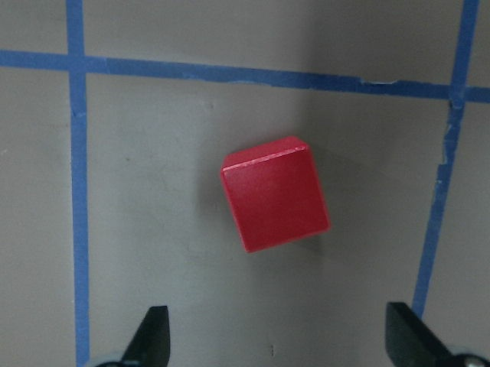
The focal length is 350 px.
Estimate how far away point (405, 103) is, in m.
0.21
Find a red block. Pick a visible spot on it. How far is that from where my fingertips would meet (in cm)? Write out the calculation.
Where the fingertips would meet: pixel (274, 311), depth ≈ 16.0 cm
Red block: pixel (269, 179), depth ≈ 17.5 cm
Forward = object depth − fingertip depth = 17.5 − 16.0 = 1.5 cm
Right of the fingertips ≈ -0.1 cm
Down from the fingertips ≈ -6.0 cm
Straight-line distance = √(forward² + right² + down²) = √(1.5² + (-0.1)² + (-6.0)²) = 6.2 cm
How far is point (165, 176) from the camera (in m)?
0.22
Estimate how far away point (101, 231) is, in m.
0.23
